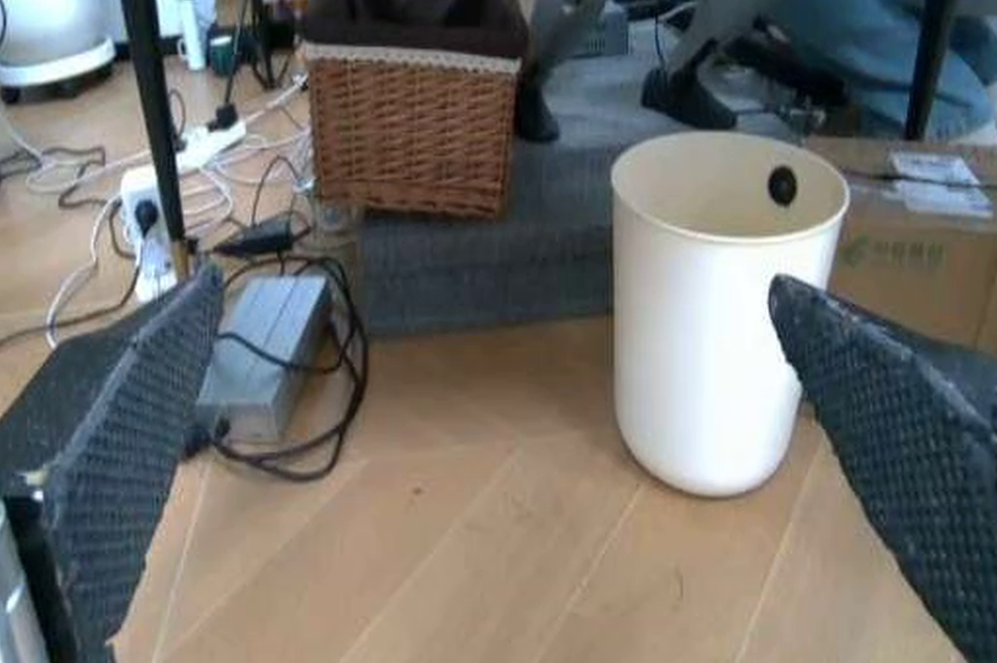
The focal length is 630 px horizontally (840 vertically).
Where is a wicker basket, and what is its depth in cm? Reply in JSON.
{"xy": [408, 121], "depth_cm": 92.4}
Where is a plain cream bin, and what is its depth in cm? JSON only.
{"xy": [709, 390], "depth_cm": 63.0}
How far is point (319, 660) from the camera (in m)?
0.604
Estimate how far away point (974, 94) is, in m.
1.113
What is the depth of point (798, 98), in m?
1.327
